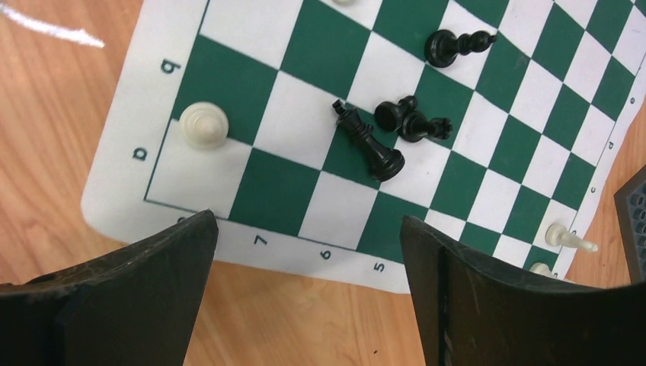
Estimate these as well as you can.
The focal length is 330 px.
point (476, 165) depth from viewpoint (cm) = 20.7
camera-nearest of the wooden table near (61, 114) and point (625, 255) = wooden table near (61, 114)
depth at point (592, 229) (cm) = 27.2
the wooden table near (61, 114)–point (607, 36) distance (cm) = 32.8
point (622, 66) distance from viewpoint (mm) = 242
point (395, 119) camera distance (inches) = 6.5
